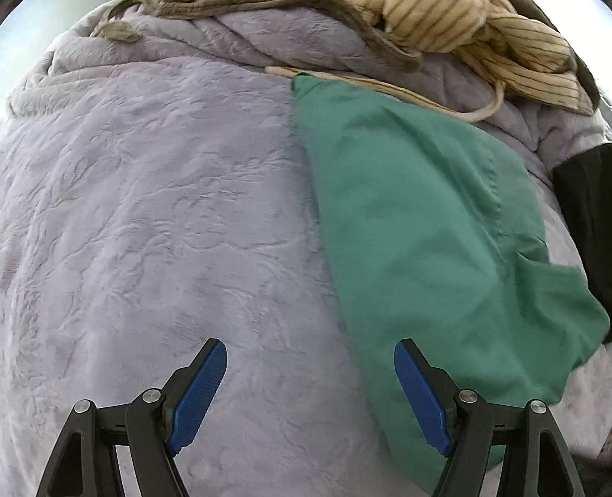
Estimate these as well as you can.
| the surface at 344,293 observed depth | 17.8 centimetres |
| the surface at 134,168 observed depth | 18.0 centimetres |
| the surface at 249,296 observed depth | 17.1 centimetres |
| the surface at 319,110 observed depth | 21.8 centimetres |
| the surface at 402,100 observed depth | 30.1 centimetres |
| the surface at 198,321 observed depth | 15.3 centimetres |
